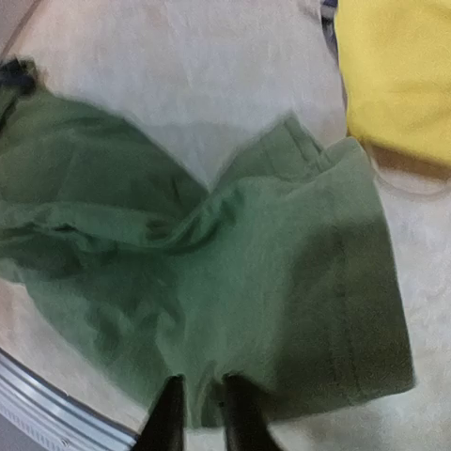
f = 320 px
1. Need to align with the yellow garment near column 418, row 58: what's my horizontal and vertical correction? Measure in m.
0.154 meters right and 0.122 meters up should do it.
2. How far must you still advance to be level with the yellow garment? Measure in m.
Roughly 0.138 meters.
